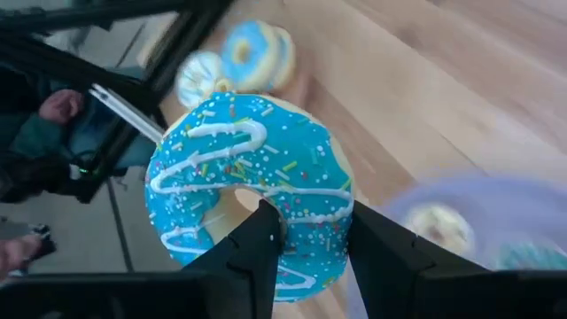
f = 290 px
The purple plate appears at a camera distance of 0.21 m.
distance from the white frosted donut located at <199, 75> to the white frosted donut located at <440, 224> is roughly 0.31 m
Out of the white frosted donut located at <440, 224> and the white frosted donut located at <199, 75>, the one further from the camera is the white frosted donut located at <199, 75>.
